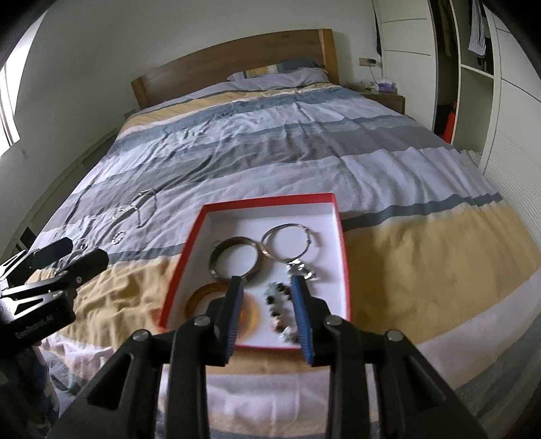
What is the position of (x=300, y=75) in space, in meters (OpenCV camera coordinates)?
(0.238, -1.097, 1.193)

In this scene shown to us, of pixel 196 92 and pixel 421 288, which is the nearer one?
pixel 421 288

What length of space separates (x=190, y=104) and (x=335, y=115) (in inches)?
42.59

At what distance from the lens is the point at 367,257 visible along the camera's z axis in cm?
23.6

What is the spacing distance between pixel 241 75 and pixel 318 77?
0.607m

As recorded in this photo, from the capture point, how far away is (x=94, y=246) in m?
0.369

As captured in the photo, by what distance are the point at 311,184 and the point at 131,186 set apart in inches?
20.85

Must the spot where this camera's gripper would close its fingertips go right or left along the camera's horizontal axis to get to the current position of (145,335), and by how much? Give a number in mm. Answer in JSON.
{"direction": "left", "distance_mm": 49}

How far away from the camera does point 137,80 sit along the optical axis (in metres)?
1.283

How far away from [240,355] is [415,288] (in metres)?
0.209

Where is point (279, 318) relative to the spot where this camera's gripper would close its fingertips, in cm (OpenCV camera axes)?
(1.2, 6.3, 8.1)

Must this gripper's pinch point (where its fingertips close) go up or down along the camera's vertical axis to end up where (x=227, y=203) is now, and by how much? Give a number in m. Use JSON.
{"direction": "up", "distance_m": 0.073}

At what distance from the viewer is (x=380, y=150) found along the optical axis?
0.392 meters

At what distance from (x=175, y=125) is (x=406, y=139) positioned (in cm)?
110.0

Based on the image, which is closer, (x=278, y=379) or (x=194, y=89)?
(x=278, y=379)

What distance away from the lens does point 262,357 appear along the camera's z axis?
0.180 meters

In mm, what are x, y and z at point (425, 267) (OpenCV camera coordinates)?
(197, 51, 201)

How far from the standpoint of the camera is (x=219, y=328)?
0.074 metres

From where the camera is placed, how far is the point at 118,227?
15.42 inches

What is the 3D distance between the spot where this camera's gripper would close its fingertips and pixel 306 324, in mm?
55

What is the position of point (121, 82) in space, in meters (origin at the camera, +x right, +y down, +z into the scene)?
(-1.450, -1.433, 1.276)

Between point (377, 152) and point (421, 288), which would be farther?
point (377, 152)

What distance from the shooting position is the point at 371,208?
28.6 centimetres

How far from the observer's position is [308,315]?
8.1cm

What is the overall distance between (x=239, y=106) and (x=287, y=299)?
1.062 m

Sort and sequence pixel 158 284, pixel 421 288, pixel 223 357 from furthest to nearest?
pixel 158 284, pixel 421 288, pixel 223 357

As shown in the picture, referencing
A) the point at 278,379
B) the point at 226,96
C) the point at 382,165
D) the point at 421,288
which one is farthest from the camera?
the point at 226,96
